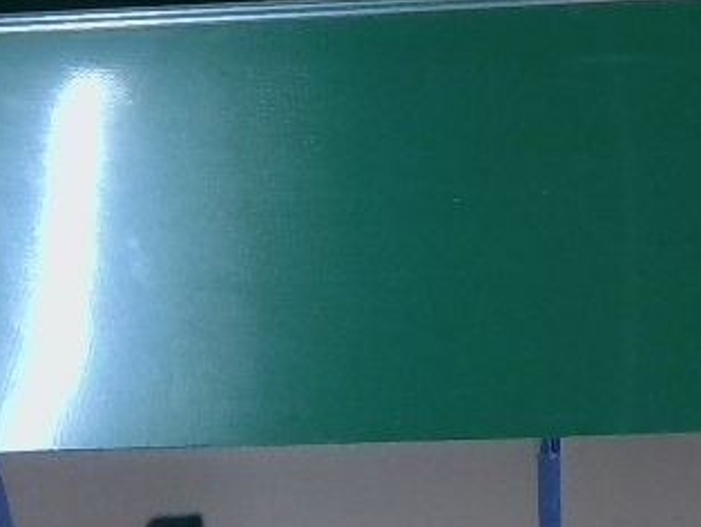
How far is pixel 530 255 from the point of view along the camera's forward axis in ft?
1.09

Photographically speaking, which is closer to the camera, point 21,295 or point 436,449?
point 21,295

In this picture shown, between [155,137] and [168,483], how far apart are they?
0.653 feet

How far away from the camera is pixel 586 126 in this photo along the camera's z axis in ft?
1.02

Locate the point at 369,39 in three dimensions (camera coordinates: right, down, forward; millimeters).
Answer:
(5, -67, 306)

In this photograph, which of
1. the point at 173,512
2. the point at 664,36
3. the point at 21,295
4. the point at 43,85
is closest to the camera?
the point at 664,36

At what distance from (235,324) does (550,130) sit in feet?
0.40

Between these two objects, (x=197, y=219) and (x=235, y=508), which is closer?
(x=197, y=219)

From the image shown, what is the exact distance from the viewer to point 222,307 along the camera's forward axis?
351 millimetres

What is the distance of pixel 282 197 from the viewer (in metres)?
0.33

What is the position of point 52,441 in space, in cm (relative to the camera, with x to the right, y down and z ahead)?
(-10.3, 6.1, 38.0)

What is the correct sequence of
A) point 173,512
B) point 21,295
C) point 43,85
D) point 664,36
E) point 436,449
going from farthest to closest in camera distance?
point 173,512 → point 436,449 → point 21,295 → point 43,85 → point 664,36

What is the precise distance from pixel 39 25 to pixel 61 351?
0.11 metres

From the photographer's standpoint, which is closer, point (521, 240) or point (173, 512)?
point (521, 240)

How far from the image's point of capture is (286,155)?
32.6 cm

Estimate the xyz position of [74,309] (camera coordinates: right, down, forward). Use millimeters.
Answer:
(-91, 15, 357)

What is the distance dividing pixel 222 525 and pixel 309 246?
0.627 ft

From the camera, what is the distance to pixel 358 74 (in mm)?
312

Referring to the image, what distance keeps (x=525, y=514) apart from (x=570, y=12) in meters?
0.25

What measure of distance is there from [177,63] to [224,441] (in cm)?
13.4

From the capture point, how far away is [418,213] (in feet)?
1.08

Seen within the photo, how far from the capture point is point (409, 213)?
12.98 inches

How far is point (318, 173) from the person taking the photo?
327 millimetres
